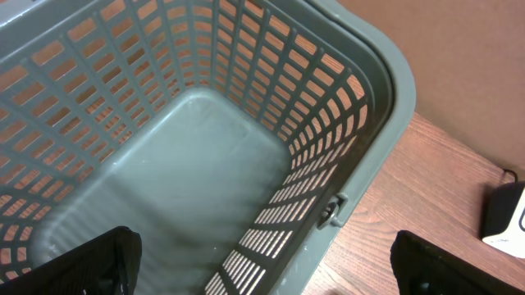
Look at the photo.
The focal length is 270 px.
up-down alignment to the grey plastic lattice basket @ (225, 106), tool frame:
down: 7.1 cm
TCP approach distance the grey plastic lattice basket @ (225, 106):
39.3 cm
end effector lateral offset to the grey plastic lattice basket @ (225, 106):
left: 6.9 cm
